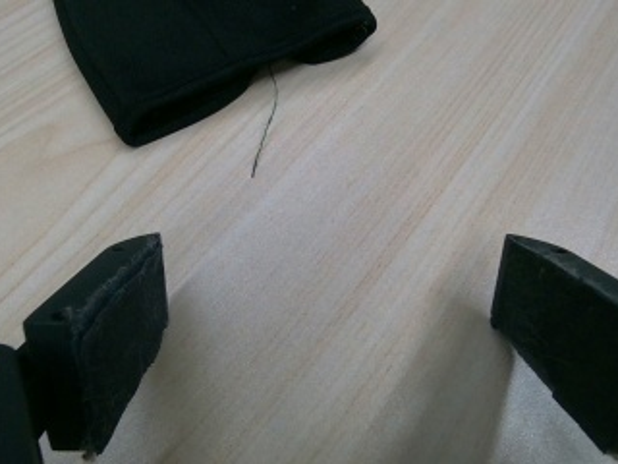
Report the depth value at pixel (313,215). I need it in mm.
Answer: 119 mm or so.
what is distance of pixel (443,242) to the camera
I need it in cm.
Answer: About 11.7 cm.
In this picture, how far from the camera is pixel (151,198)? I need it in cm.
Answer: Pixel (151,198) sits about 11.9 cm away.
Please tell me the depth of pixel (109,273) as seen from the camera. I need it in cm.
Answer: Maybe 7.1 cm.
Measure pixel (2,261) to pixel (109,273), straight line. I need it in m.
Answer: 0.060 m or so.
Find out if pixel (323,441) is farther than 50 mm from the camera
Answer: Yes
